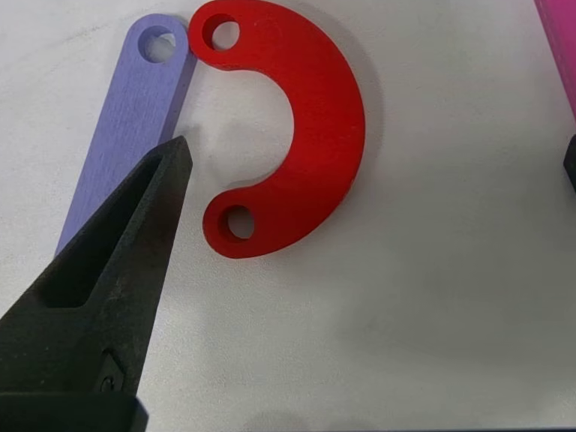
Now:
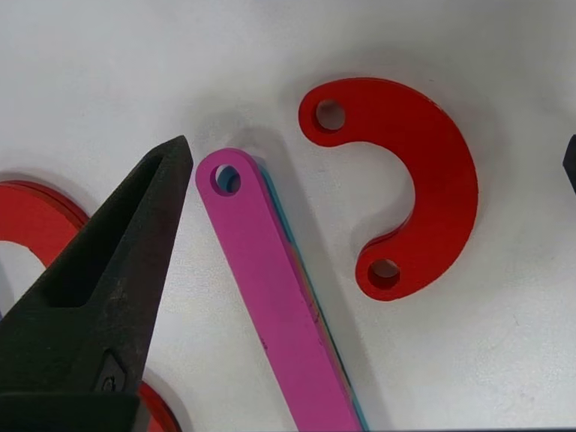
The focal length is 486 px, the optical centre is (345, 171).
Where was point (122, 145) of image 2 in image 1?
out of view
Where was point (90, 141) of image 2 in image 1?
out of view
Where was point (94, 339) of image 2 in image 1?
on the gripper
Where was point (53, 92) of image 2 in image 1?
out of view
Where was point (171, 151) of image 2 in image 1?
on the gripper
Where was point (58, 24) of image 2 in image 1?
out of view
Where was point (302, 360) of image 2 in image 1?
out of view
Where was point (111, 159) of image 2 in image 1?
out of view
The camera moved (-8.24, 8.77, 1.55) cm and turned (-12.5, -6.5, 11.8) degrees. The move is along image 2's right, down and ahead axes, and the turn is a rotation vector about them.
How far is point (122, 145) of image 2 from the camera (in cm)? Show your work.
Match in image 1: out of view, so can't triangulate
Depth by eye ≈ 16.0 cm
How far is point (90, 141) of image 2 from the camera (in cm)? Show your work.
Match in image 1: out of view, so can't triangulate
Depth by eye ≈ 16.1 cm
